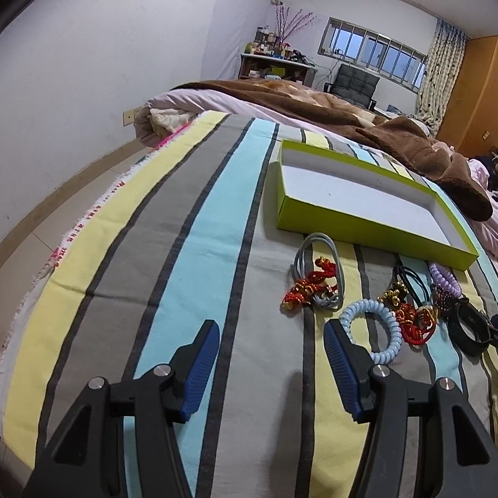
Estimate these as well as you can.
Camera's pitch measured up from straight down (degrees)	44
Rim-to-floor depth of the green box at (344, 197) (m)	0.030
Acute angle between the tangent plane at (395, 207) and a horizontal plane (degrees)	1
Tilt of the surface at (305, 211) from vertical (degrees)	1
